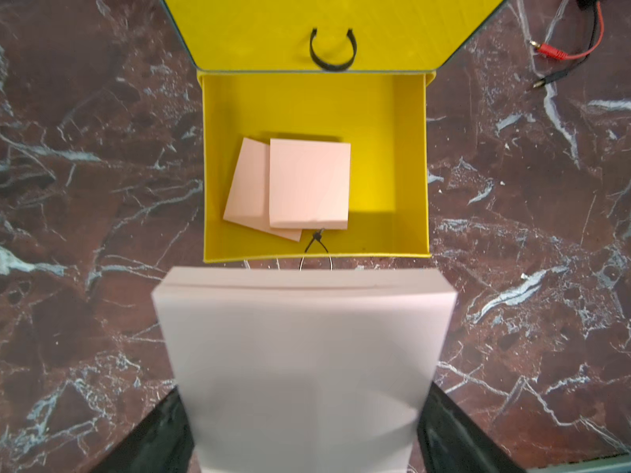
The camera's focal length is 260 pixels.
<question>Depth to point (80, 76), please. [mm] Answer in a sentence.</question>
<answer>The z-distance from the camera to point (80, 76) is 246 mm.</answer>
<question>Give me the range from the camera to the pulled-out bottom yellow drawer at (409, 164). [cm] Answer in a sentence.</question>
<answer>Seen from the camera, the pulled-out bottom yellow drawer at (409, 164) lies at a depth of 25.4 cm.</answer>
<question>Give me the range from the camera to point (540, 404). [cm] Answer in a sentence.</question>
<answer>Point (540, 404) sits 30.9 cm from the camera.</answer>
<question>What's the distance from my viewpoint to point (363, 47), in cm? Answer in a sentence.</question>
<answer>The distance from the camera to point (363, 47) is 17.9 cm.</answer>
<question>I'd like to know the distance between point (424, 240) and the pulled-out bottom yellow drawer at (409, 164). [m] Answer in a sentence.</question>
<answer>Between point (424, 240) and the pulled-out bottom yellow drawer at (409, 164), the distance is 0.070 m.</answer>
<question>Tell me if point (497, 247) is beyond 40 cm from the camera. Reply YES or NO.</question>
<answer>NO</answer>
